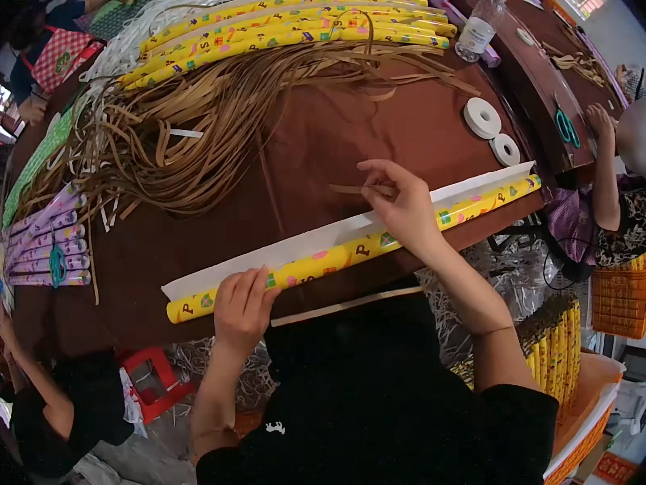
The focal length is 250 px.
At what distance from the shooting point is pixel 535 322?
627 millimetres

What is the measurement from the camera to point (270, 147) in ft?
1.161

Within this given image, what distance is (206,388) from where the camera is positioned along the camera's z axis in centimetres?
29.1

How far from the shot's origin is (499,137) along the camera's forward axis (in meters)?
0.360

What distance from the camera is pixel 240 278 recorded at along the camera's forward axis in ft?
0.985

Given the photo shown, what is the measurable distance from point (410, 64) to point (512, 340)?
19.59 inches

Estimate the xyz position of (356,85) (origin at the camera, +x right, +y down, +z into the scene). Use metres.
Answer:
(0.056, -0.271, 0.365)

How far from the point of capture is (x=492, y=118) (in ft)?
1.163

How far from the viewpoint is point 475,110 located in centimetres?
35.6

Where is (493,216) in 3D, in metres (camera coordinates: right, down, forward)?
(0.289, -0.044, 0.349)

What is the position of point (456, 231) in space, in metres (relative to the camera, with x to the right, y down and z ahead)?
(0.205, -0.017, 0.343)

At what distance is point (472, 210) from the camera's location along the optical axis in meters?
0.334

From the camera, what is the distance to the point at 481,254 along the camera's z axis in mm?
1076
